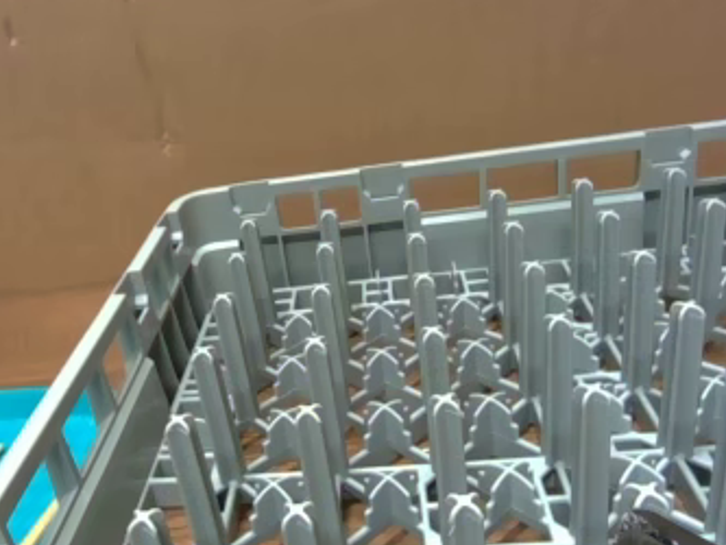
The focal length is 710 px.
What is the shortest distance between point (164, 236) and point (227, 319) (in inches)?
3.99

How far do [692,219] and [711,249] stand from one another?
0.07 m

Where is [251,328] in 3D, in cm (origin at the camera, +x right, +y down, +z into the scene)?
(-7.1, 3.5, 44.5)

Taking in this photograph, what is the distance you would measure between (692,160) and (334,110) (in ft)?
0.84

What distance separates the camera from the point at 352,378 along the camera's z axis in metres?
0.43

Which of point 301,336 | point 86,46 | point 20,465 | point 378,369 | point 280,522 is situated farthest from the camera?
point 86,46

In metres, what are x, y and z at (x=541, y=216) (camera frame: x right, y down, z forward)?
(0.117, -0.037, 0.493)

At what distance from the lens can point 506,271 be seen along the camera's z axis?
0.45m

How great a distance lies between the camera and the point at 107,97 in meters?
0.56

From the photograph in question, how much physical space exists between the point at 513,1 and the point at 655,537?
51.5 centimetres

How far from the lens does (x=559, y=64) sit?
0.56 m

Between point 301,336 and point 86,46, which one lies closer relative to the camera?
point 301,336

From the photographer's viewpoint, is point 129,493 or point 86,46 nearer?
point 129,493

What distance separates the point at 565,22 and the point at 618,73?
2.26 inches

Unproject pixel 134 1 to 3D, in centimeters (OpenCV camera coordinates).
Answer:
(-17.6, -20.9, 52.8)

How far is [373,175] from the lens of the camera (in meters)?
0.50

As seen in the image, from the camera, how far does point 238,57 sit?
0.55 m

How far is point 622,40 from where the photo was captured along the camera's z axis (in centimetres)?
56.1

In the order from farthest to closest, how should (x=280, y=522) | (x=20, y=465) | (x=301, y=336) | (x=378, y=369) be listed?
1. (x=301, y=336)
2. (x=378, y=369)
3. (x=280, y=522)
4. (x=20, y=465)

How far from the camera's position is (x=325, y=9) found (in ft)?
1.77

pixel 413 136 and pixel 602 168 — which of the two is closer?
pixel 602 168

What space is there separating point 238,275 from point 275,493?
17.2 cm

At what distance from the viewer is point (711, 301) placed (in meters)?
0.43
